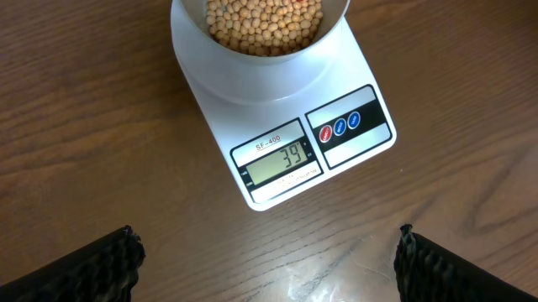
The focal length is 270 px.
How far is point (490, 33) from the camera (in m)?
0.280
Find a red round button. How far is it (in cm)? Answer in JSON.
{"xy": [325, 132], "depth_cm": 24.4}
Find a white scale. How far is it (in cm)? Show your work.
Position in the image: (296, 112)
Edges: (203, 113), (355, 40)
Size in pixels = sqrt((355 - 203)**2 + (113 - 40)**2) = 169 px
Physical size ~ 15.0 cm
Depth = focal length * physical size / size in pixels = 270 * 15.0 / 169 = 24.0 cm
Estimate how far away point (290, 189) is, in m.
0.242
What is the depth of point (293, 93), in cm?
23.0
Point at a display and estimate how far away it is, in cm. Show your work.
Position in the image: (287, 158)
Edges: (250, 175), (303, 150)
Size in pixels = sqrt((303 - 250)**2 + (175 - 150)**2) = 59 px
Physical size ~ 5.1 cm
Depth = focal length * physical size / size in pixels = 270 * 5.1 / 59 = 23.3 cm
